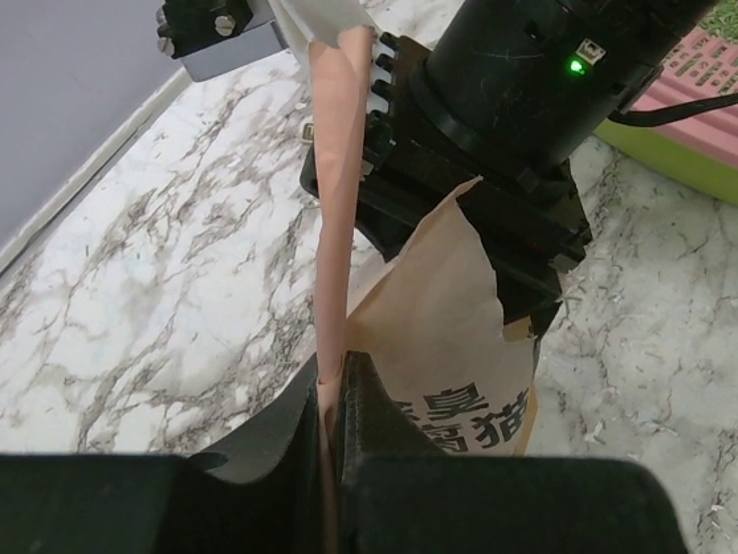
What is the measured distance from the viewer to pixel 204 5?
0.147 metres

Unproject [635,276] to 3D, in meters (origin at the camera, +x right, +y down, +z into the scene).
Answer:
(0.190, 0.000, 0.370)

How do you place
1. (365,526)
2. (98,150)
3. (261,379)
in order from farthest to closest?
(98,150) > (261,379) > (365,526)

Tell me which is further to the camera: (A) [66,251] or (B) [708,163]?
(A) [66,251]

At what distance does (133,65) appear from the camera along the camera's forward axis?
1.864ft

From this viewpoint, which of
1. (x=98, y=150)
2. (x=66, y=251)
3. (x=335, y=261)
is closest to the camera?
(x=335, y=261)

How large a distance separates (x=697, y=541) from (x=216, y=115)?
54.1cm

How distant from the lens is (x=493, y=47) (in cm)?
14.5

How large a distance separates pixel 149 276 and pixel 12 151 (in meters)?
0.200

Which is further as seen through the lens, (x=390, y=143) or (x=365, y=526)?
(x=390, y=143)

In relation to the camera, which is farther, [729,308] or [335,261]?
[729,308]

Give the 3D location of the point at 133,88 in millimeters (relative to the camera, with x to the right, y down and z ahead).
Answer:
(-263, -210, 581)

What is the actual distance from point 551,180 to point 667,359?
239mm

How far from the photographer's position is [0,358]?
493 mm

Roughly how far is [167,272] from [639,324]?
0.396 m

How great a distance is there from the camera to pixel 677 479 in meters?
0.314

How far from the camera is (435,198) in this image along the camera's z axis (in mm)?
165

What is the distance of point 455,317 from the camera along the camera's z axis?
0.157 meters

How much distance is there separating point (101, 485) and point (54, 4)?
59.3 centimetres

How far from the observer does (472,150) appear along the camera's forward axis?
6.19 inches

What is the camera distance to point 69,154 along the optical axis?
565 millimetres

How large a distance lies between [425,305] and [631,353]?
0.850 feet

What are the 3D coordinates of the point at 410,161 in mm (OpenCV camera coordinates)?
(12, -34, 153)
